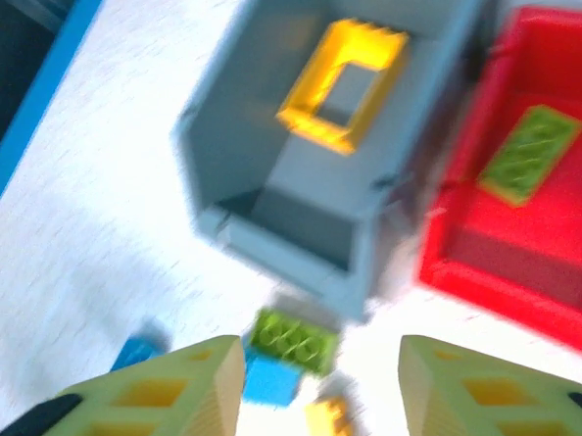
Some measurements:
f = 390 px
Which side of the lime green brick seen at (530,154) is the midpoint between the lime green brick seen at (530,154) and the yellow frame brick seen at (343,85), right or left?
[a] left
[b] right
a
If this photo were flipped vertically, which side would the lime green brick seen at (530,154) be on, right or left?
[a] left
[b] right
b
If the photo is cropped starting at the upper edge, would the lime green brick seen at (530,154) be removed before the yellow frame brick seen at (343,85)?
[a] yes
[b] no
b
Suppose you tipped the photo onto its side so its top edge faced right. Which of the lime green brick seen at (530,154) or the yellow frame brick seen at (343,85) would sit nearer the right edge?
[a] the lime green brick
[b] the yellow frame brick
b
